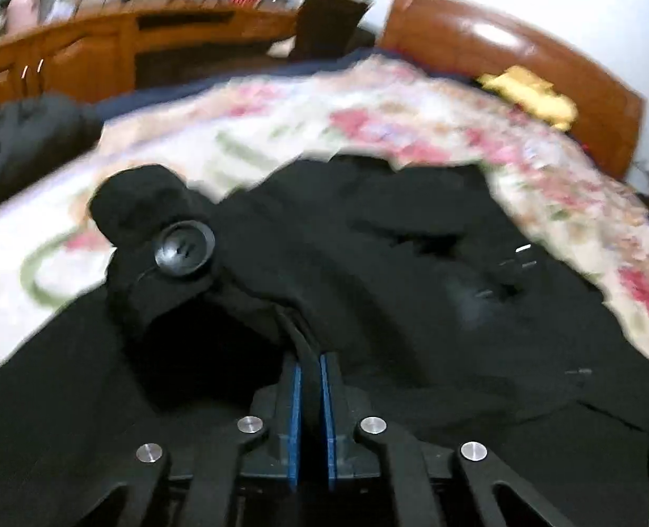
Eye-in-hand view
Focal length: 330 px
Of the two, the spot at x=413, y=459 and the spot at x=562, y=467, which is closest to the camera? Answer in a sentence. Pretty sure it's the spot at x=413, y=459.
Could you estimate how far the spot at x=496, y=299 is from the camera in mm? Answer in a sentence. It's roughly 251 millimeters from the lens.
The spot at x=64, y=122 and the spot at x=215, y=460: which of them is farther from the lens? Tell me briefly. the spot at x=64, y=122
